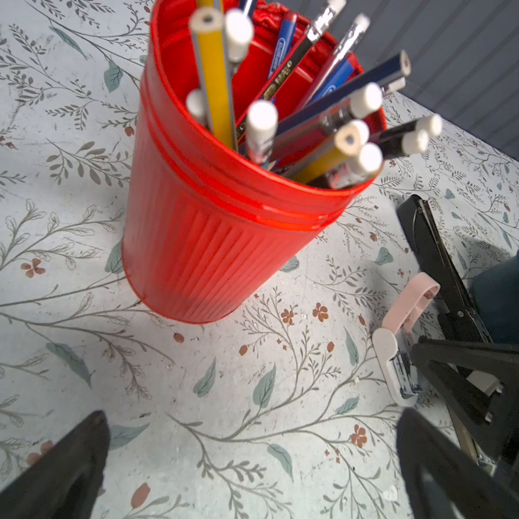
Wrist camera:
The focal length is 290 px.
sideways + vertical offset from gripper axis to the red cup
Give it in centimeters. I'd say 1 centimeter left and 5 centimeters up.
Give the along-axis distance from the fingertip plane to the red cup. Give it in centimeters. That'd be 4 centimeters.
